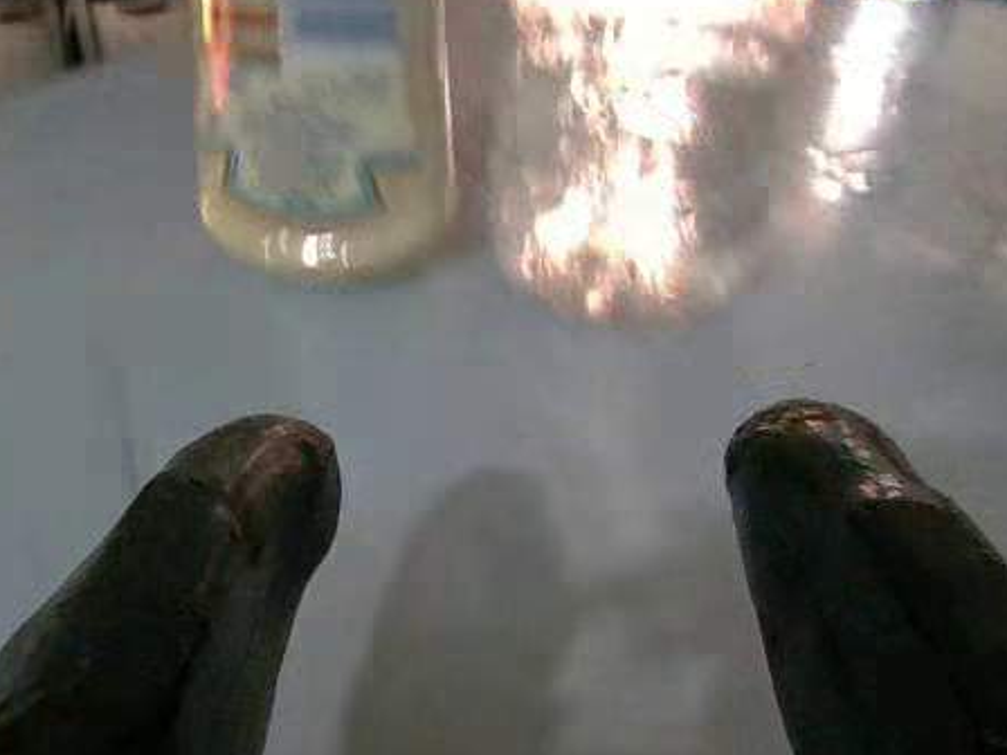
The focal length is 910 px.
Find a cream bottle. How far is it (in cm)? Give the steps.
Location: (322, 111)
Edges: (199, 74), (444, 70)
Span in the image = sqrt((444 - 199)^2 + (74 - 70)^2) = 245 px
Actual span: about 5.3 cm
Distance from the camera = focal length * actual span / span in the image = 910 * 5.3 / 245 = 19.7 cm
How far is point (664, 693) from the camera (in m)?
0.116
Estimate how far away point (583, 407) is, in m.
0.167
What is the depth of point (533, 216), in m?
0.201
